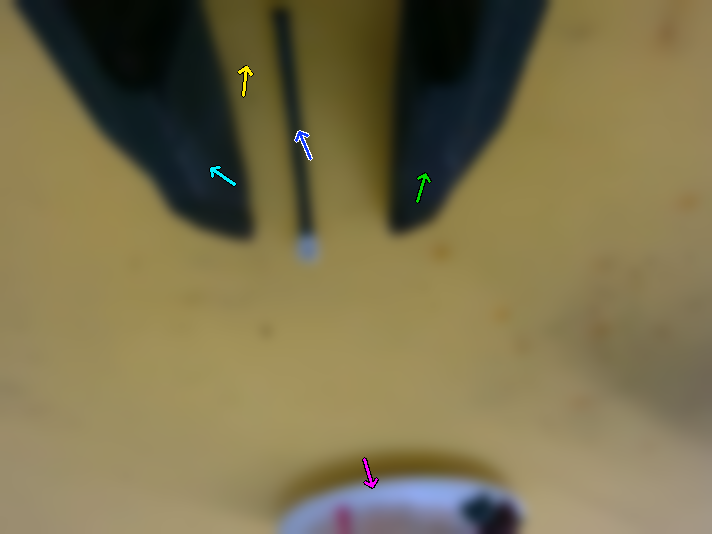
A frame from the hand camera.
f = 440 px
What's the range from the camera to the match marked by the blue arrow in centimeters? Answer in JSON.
{"answer_cm": 9.4}
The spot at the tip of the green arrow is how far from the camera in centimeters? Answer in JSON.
{"answer_cm": 7.5}
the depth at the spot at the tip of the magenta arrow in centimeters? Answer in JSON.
{"answer_cm": 18.6}
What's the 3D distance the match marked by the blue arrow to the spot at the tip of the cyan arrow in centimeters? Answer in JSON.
{"answer_cm": 2.6}
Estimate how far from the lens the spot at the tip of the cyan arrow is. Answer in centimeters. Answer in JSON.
{"answer_cm": 7.5}
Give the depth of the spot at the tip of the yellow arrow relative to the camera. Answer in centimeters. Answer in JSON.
{"answer_cm": 8.5}
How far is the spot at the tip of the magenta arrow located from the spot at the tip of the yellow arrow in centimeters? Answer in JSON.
{"answer_cm": 16.8}
